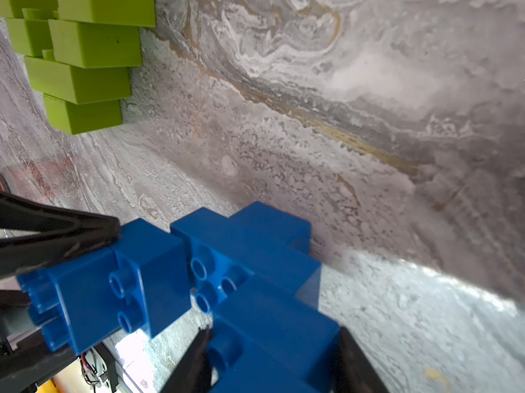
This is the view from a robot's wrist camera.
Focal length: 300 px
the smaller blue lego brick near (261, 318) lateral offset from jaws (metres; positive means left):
0.003
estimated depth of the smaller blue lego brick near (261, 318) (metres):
0.085
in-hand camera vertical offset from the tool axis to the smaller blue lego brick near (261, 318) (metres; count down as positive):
-0.016
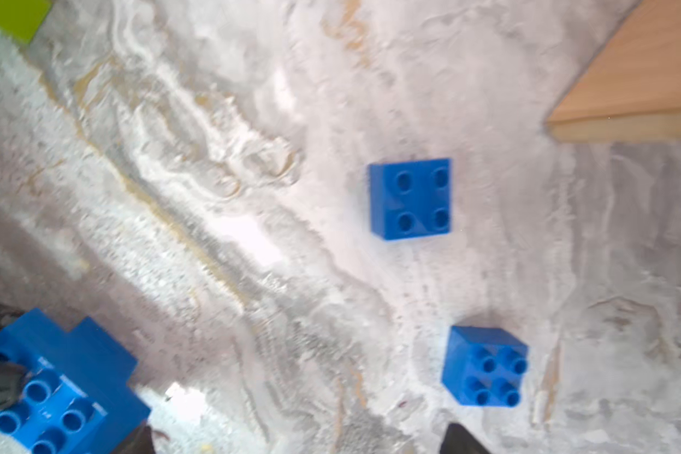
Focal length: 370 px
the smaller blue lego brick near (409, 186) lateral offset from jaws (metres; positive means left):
-0.049
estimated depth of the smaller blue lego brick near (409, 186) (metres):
0.156
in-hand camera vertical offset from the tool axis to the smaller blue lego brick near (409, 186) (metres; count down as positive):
-0.036
